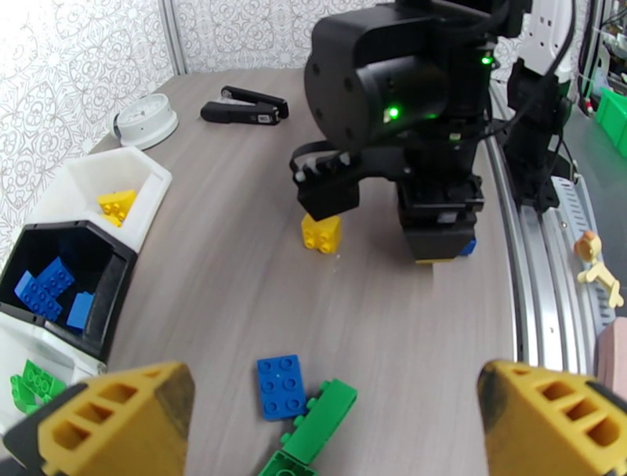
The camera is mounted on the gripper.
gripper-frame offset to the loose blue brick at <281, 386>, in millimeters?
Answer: 36 millimeters to the left, 116 millimeters down, 80 millimeters forward
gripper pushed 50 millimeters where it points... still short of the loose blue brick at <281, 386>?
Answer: Yep
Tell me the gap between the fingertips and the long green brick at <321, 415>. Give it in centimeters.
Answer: Around 12.6 centimeters
